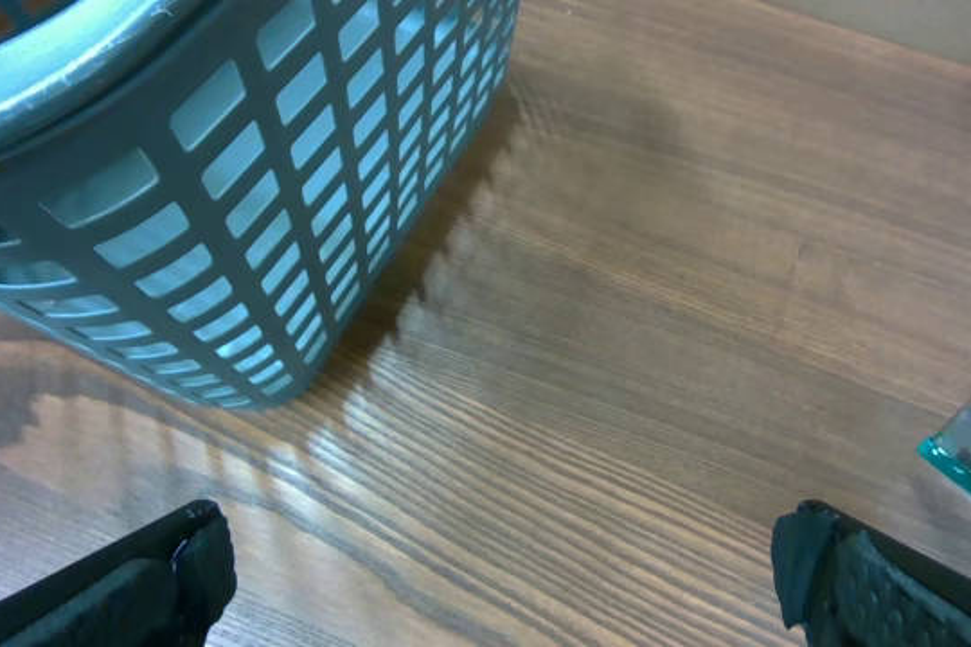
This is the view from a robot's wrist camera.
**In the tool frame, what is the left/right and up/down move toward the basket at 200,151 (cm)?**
8.8 left and 4.4 up

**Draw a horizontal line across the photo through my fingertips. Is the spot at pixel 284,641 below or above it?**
below

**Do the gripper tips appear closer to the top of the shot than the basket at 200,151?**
no

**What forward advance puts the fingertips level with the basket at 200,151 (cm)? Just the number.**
9.8

